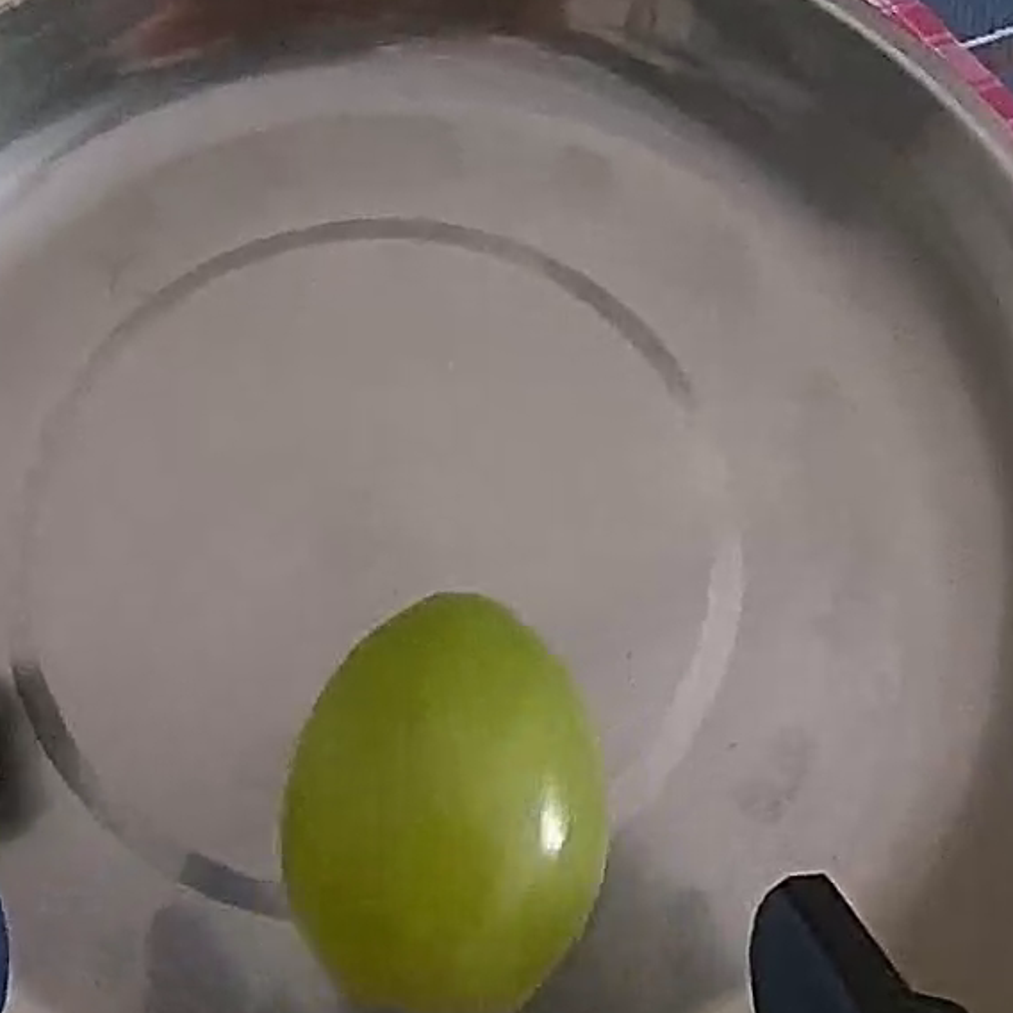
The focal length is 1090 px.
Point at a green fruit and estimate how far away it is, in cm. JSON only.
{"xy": [441, 823], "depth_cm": 11.5}
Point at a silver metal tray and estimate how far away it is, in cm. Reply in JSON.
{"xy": [311, 259], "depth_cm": 17.8}
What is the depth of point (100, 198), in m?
0.18
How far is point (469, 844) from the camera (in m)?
0.11
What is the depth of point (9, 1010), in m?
0.14
